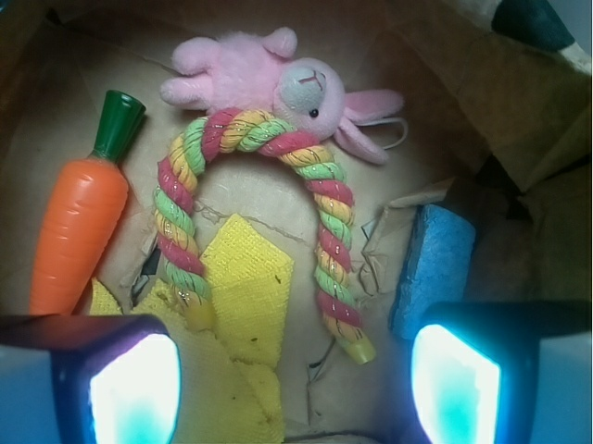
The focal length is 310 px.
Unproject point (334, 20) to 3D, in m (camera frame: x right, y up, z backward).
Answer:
(0.024, 0.094, -0.135)

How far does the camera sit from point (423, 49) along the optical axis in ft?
0.389

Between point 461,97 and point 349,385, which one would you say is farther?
point 349,385

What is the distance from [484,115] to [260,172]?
100 millimetres

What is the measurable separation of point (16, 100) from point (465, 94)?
0.209m

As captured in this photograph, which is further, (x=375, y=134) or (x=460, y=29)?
(x=375, y=134)

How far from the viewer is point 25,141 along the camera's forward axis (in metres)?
0.146

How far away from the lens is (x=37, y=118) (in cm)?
14.7

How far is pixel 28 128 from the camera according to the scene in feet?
0.479

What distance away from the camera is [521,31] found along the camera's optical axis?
0.067 meters

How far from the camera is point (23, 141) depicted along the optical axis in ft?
0.477

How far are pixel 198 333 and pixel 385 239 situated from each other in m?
0.105

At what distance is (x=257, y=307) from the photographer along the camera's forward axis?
0.152 metres

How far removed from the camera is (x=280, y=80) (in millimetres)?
129

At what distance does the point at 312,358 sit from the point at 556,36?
0.157 meters

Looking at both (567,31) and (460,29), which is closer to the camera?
(567,31)

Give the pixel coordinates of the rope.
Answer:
(255,134)

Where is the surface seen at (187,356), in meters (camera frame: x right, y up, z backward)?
(-0.043, -0.060, -0.138)
